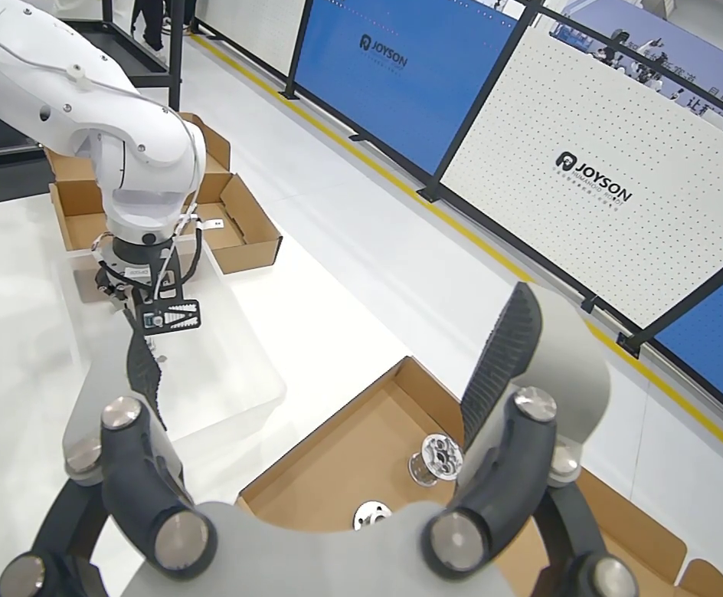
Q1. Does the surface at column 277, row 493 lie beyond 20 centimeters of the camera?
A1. Yep.

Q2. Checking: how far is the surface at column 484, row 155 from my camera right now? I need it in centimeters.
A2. Approximately 193.7 centimeters.

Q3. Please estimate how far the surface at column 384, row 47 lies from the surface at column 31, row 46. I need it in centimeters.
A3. Approximately 222.9 centimeters.

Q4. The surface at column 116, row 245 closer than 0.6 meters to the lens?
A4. Yep.

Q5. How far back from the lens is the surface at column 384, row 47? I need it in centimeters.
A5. Approximately 205.5 centimeters.

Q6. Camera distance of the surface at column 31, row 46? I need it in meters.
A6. Approximately 0.244 meters.

